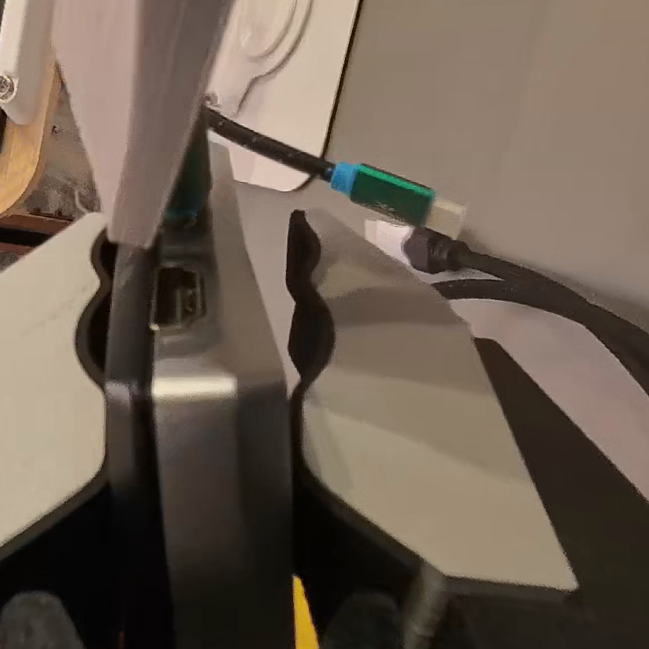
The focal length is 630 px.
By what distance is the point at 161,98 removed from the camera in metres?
0.06

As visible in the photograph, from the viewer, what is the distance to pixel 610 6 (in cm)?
25.4

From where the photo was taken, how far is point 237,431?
0.200ft

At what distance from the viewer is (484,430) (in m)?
0.08

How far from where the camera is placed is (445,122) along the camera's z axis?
0.31 meters

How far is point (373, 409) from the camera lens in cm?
8.4

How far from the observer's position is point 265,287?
408mm

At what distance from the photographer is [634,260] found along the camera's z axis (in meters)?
0.24
